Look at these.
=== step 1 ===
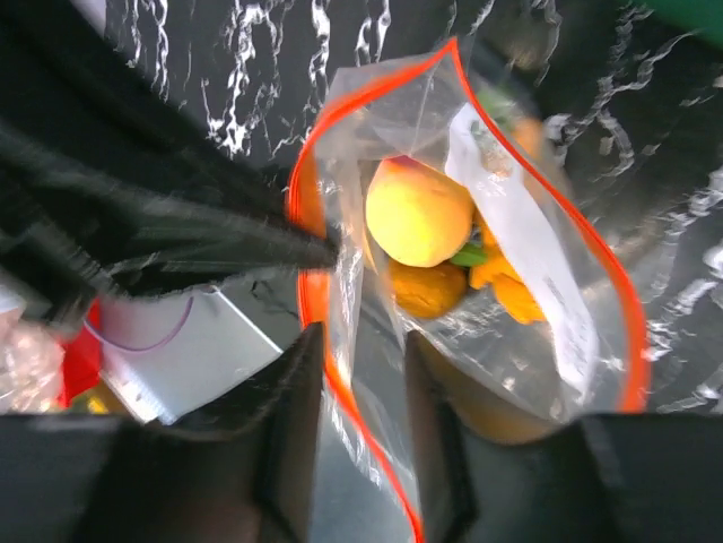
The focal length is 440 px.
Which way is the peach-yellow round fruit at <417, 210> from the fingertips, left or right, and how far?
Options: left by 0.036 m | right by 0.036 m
right by 0.036 m
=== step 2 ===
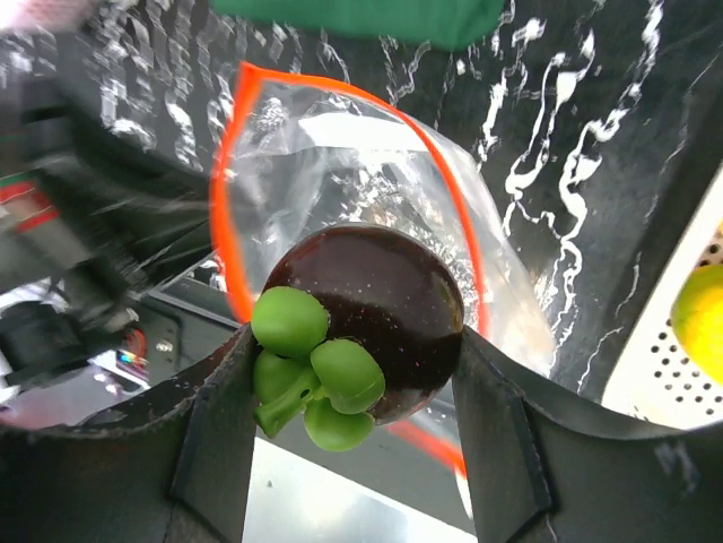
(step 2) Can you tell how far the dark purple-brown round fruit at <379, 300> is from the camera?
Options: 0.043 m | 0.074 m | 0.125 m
0.125 m
